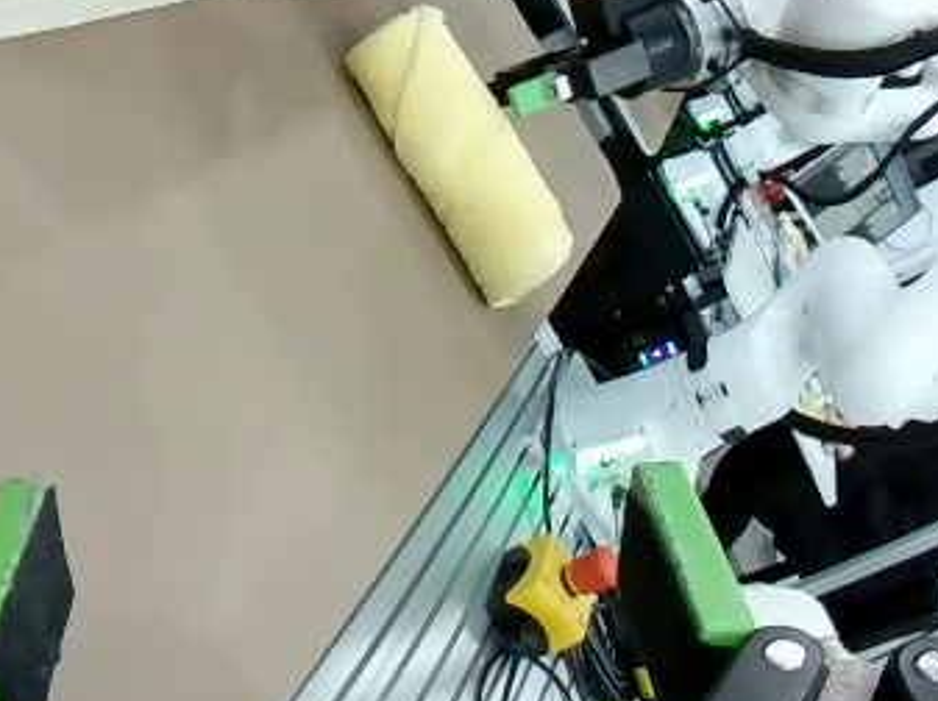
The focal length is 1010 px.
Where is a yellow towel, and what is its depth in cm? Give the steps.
Pixel: (457, 148)
Edges: (382, 25), (542, 280)
Size in the image = sqrt((542 - 382)^2 + (280 - 25)^2) = 301 px
Physical size: about 20.8 cm
Distance = focal length * physical size / size in the image = 1010 * 20.8 / 301 = 69.8 cm
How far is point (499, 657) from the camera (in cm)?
78.5
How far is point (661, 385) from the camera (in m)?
1.031
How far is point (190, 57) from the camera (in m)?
0.562
